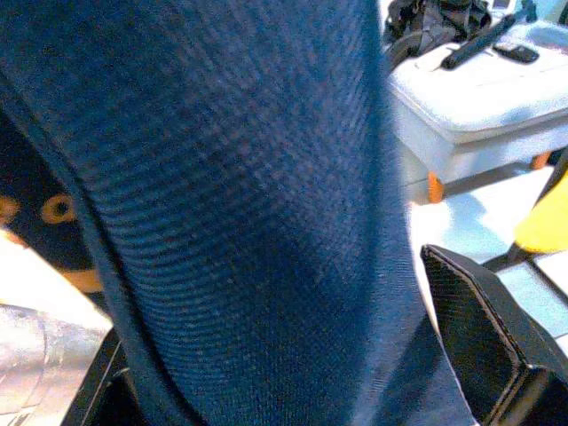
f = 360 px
Point [477, 375] has a depth from the camera of 7.5 cm.
The estimated depth of point [64, 346] from the camera is 31.6 cm.
For point [519, 89] versus point [306, 312], the deeper object is point [519, 89].
The depth of point [23, 370] is 28.2 cm.
